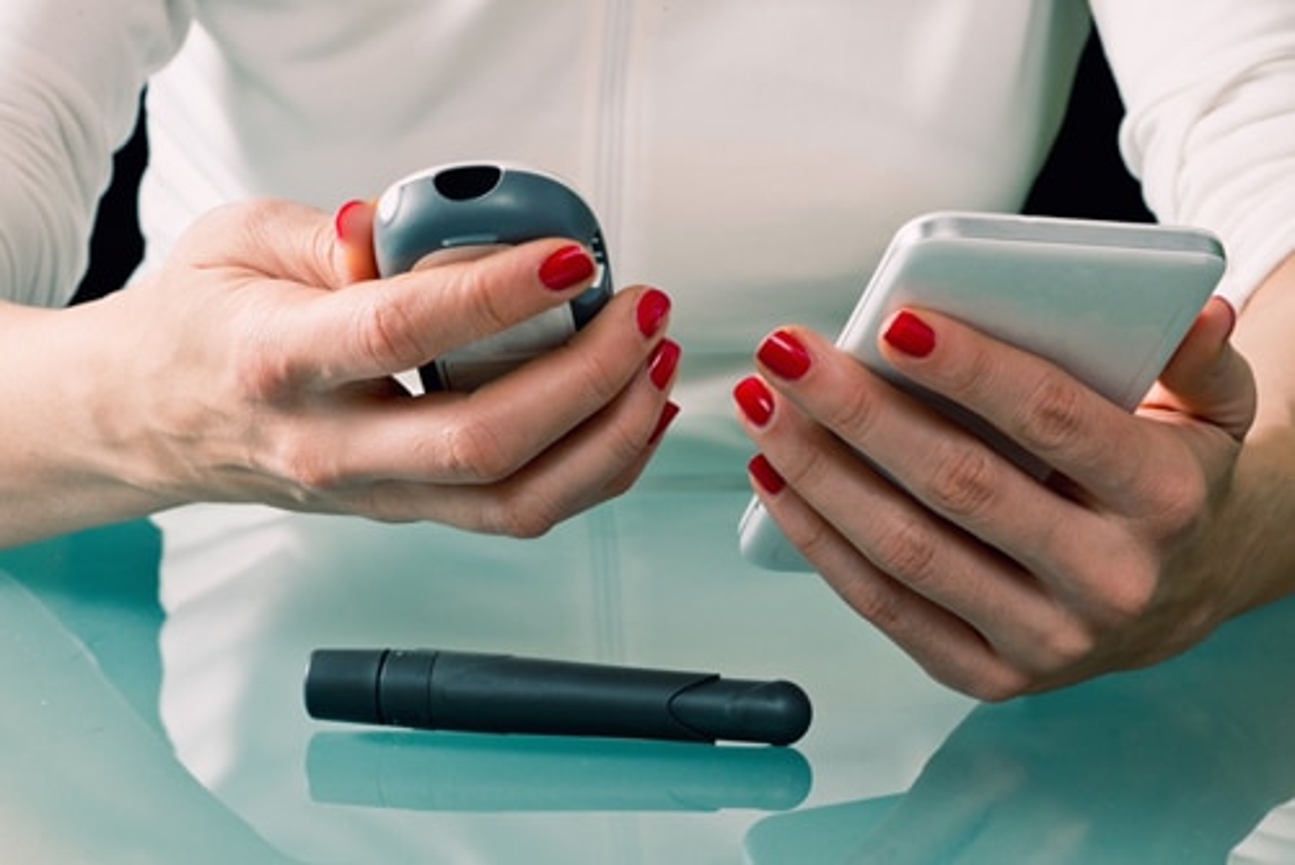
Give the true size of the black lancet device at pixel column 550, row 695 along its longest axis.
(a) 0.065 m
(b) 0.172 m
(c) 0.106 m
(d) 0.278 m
c
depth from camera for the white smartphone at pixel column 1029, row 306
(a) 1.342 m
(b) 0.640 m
b
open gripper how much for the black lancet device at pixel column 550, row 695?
0.014 m
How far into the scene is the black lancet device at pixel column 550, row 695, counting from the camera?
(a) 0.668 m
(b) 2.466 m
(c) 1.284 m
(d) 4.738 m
a
